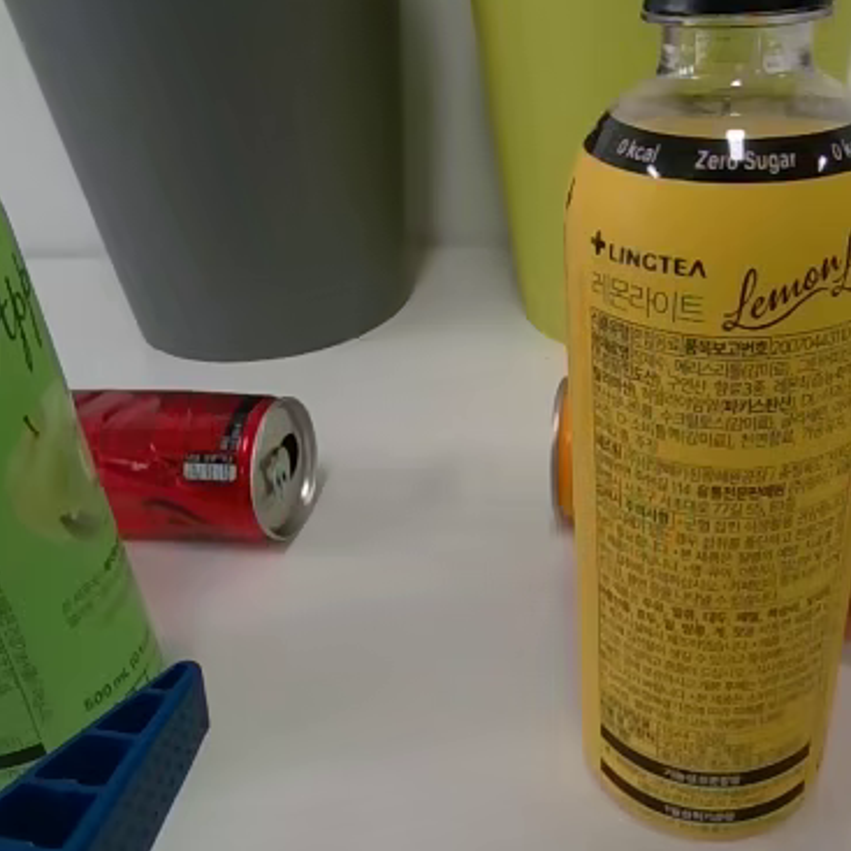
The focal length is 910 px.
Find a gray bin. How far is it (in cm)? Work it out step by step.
Pixel: (214, 91)
Endpoints: (52, 115), (402, 98)
Apparent span = √((402 - 52)² + (115 - 98)²) = 350 px
Real span ≈ 16.7 cm
Distance from the camera = focal length · real span / apparent span = 910 · 16.7 / 350 = 43.4 cm
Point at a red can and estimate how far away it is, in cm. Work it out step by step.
Pixel: (191, 460)
Endpoints: (194, 541), (199, 393)
Apparent span = √((199 - 194)² + (541 - 393)²) = 148 px
Real span ≈ 5.4 cm
Distance from the camera = focal length · real span / apparent span = 910 · 5.4 / 148 = 33.2 cm
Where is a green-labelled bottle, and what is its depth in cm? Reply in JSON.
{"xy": [38, 529], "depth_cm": 21.2}
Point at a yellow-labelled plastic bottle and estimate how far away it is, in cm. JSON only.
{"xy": [729, 437], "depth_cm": 15.5}
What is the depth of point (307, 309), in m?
0.470
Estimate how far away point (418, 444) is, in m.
0.398
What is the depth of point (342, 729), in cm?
26.4
